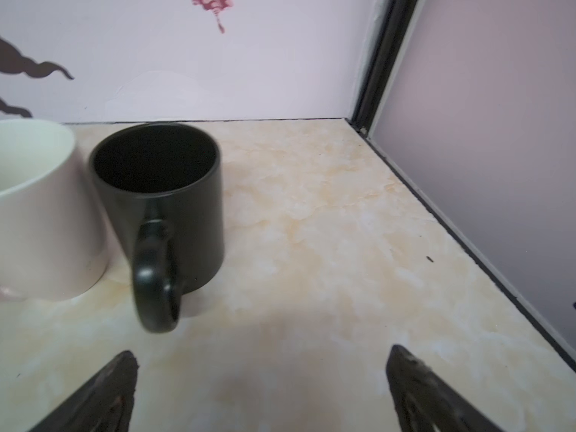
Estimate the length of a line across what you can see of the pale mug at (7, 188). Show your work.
True size ≈ 10.3 cm
Edges: (7, 120), (7, 290)
Size in pixels = 290 − 120 = 170 px
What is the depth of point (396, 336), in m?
0.19
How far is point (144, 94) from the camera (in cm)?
41.1
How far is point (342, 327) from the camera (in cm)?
19.4
